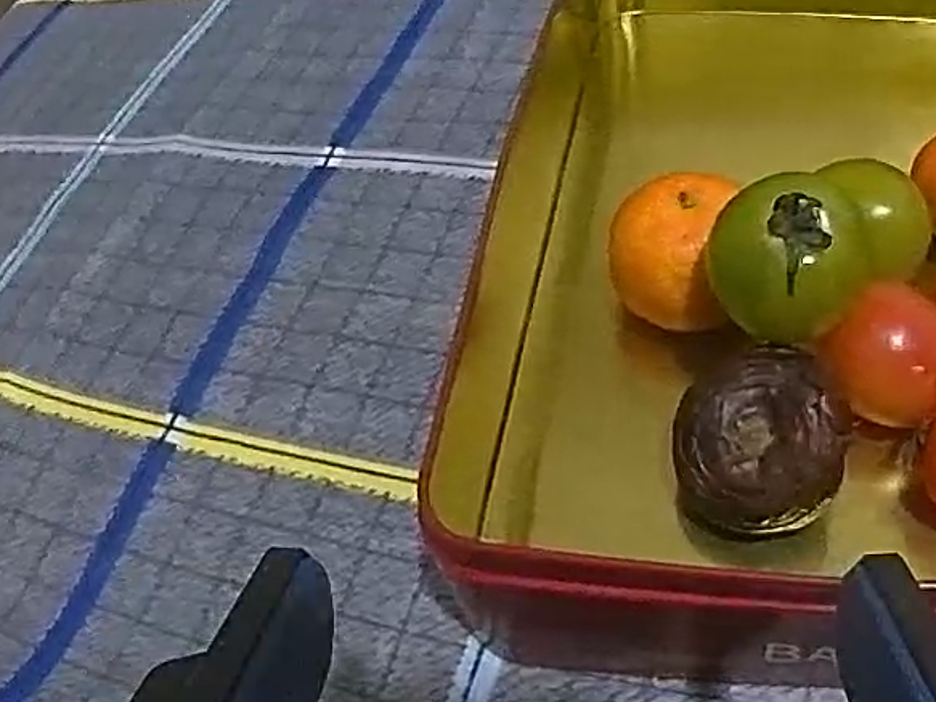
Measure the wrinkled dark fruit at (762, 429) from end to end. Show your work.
Real size ≈ 4.0 cm
Edge pixels: (762, 346), (762, 535)
Size in the image = 535 − 346 = 189 px
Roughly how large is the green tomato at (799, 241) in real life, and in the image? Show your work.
Real size ≈ 3.5 cm
Edge pixels: (728, 314), (846, 195)
Size in the image = √((846 − 728)² + (314 − 195)²) = 168 px
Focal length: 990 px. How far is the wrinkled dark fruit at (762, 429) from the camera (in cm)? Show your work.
Depth = focal length × real size ÷ size in the image = 990 × 4.0 ÷ 189 = 21.0 cm
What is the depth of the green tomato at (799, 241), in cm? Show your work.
Depth = focal length × real size ÷ size in the image = 990 × 3.5 ÷ 168 = 20.6 cm
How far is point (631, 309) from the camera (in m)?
0.243
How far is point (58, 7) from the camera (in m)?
0.428
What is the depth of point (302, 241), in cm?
29.3
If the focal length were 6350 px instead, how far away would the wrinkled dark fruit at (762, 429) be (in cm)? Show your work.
Depth = focal length × real size ÷ size in the image = 6350 × 4.0 ÷ 189 = 134.4 cm
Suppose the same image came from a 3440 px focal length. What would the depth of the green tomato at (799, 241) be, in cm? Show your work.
Depth = focal length × real size ÷ size in the image = 3440 × 3.5 ÷ 168 = 71.7 cm
